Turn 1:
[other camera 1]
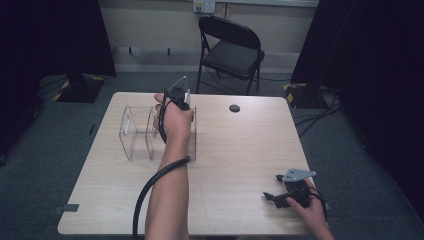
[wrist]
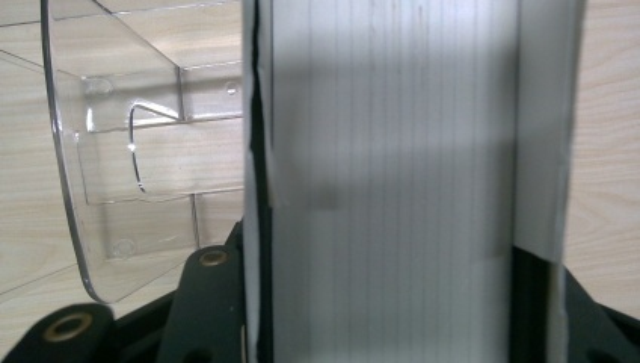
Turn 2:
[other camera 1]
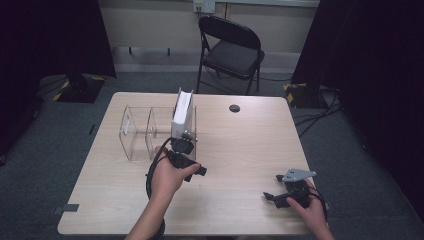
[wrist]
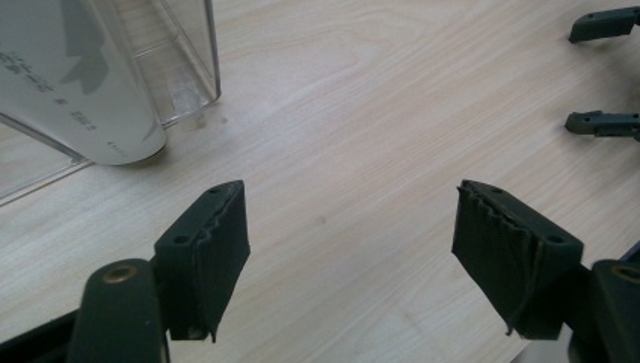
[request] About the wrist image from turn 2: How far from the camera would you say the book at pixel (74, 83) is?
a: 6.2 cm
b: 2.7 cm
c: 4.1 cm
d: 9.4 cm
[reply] d
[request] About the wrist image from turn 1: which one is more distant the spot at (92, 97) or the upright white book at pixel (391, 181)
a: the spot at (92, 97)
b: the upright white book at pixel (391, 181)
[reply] a
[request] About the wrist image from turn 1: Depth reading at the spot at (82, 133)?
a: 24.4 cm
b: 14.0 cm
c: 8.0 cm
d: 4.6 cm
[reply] a
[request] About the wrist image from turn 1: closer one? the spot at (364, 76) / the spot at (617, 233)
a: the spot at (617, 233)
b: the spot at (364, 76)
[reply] b
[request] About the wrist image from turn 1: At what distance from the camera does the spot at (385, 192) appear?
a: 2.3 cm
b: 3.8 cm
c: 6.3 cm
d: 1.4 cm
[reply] c
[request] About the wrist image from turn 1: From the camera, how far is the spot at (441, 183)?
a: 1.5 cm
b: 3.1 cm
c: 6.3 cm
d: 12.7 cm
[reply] c
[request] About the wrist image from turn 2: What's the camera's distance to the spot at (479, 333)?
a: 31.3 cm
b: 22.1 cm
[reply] b
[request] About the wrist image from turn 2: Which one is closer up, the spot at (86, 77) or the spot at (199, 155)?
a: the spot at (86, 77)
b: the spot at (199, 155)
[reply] a
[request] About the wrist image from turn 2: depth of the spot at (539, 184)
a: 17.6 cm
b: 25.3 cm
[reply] b
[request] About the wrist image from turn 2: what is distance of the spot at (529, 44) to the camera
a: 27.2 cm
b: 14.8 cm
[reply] a
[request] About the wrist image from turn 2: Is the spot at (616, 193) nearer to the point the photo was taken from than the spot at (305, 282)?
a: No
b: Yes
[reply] a
